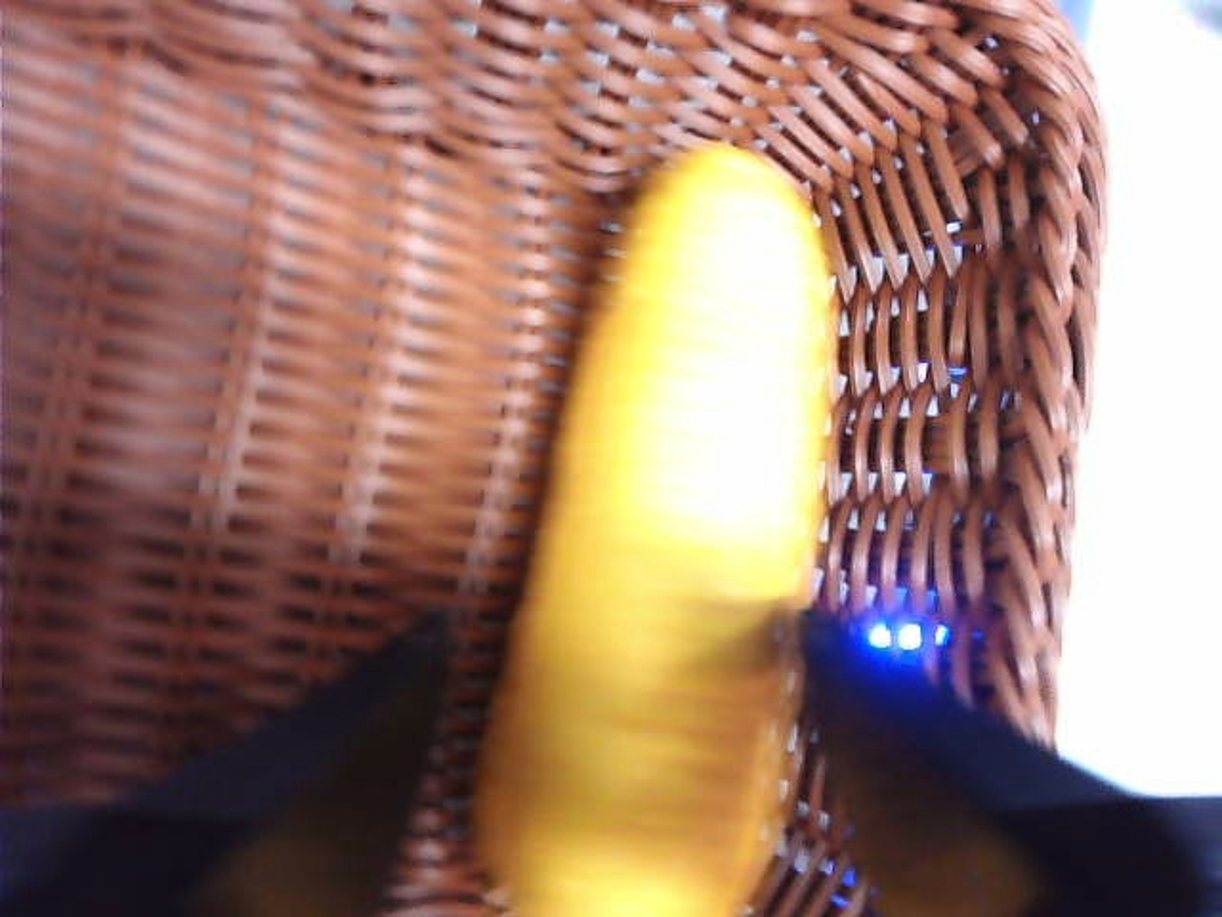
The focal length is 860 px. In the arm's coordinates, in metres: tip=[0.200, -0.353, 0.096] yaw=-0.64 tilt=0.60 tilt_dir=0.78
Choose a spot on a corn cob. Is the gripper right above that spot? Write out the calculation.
Corn cob: pixel (678, 575)
Where the gripper would land: (623, 636)
Offset right in the image ≈ 0.008 m
Offset up in the image ≈ 0.009 m
Image right, in the arm's axes = (cos(yaw), sin(yaw)) = (cos(-0.64), sin(-0.64)) = (0.802, -0.597)
Image up, in the arm's axes = (-sin(yaw), cos(yaw)) = (0.597, 0.802)
Move = offset right · image right + offset up · image up = 0.008 · (0.802, -0.597) + 0.009 · (0.597, 0.802) = (0.012, 0.002) m
Goal = tip + move = (0.200, -0.353) + (0.012, 0.002) = (0.212, -0.351) m
Length of the move = √(0.012² + 0.002²) = 0.012 m
Lined up (within 0.02 m)? 0.012 < 0.02, so yes
